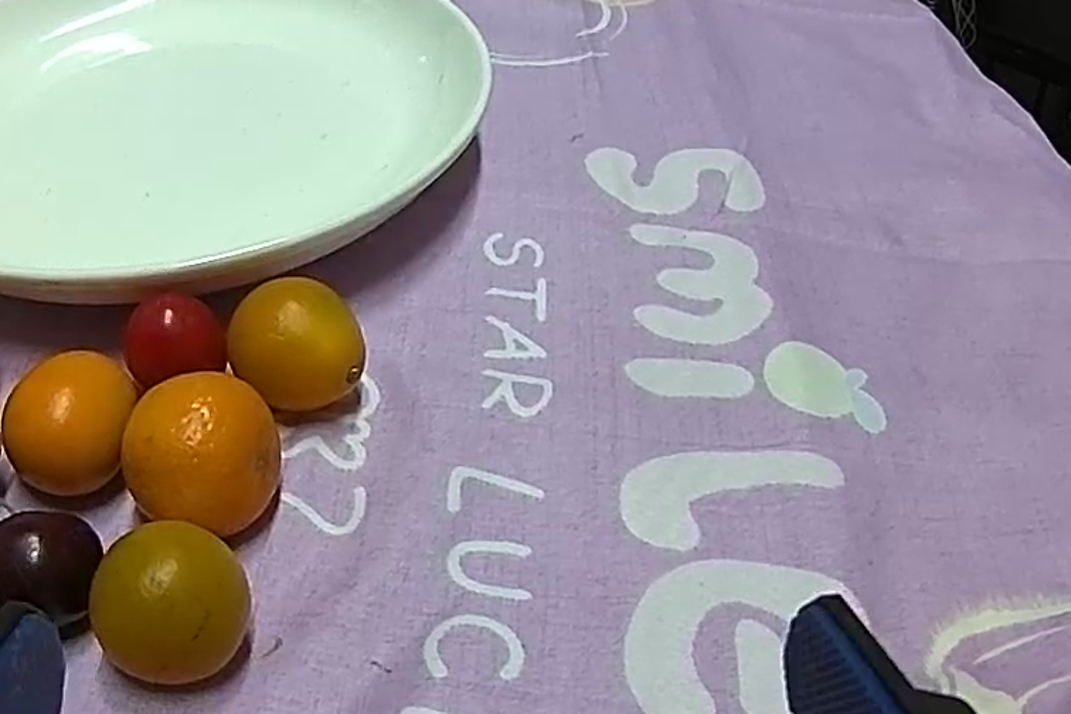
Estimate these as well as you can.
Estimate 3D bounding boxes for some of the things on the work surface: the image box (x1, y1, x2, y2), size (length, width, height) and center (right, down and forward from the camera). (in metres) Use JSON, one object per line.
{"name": "orange fruit", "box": [88, 521, 251, 687], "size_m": [0.034, 0.027, 0.030], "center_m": [-0.076, 0.057, 0.170]}
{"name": "orange fruit", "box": [0, 350, 137, 497], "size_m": [0.033, 0.033, 0.029], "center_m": [-0.117, 0.021, 0.201]}

